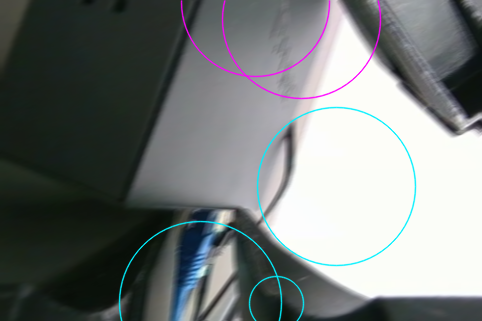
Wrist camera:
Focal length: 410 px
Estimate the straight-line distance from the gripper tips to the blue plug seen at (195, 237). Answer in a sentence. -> The gap from the gripper tips to the blue plug seen at (195, 237) is around 11 mm.
